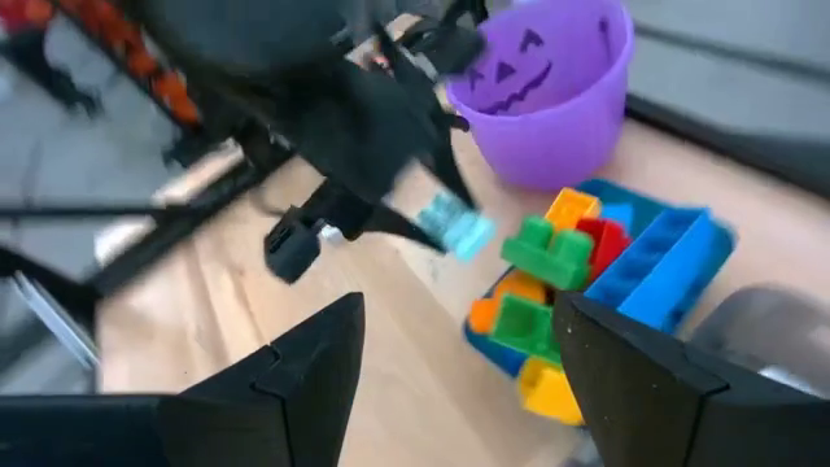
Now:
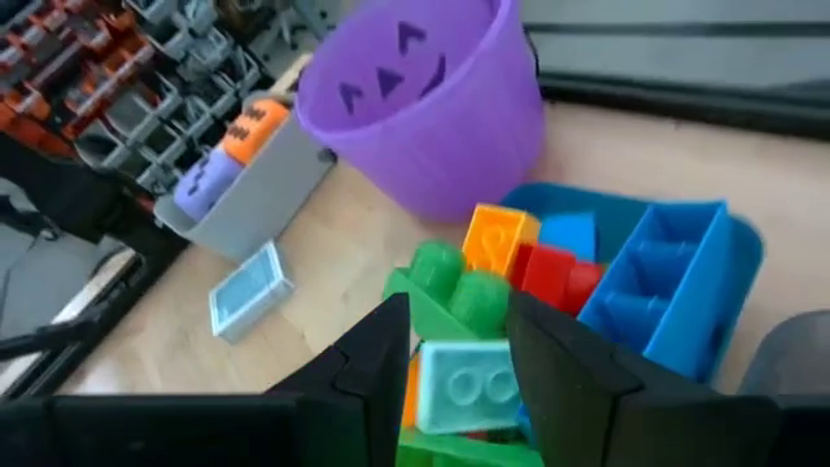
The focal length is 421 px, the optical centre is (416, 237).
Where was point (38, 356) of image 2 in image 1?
[148, 221]
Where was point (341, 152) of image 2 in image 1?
[475, 126]
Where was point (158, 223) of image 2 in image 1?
[272, 137]
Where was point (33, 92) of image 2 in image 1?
out of view
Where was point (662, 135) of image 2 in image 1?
[703, 166]
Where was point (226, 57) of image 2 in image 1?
out of view
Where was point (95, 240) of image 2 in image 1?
[221, 140]
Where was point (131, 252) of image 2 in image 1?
[234, 155]
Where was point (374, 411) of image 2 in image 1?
on the gripper
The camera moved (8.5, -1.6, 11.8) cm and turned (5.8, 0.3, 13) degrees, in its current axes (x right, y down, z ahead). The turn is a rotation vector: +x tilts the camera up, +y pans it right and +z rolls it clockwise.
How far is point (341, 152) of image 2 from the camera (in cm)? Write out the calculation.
Match in image 1: (475, 126)
Lens distortion: small
With the camera's turn undone = (475, 126) rotated by (-5.8, -0.3, -13) degrees = (450, 160)
Disparity in x = 450 - 341 = 109 px
Pixels from centre = 450 - 416 = 34 px
Depth = (focal length * move right - pixels from centre * move ahead) / disparity = (421 * 8.5 - 34 * 11.8) / 109 = (3578.5 - 401.2) / 109 = 3177.3 / 109 = 29.1 cm
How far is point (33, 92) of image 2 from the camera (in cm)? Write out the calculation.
Match in image 1: out of view, so can't triangulate
Depth: about 165.7 cm
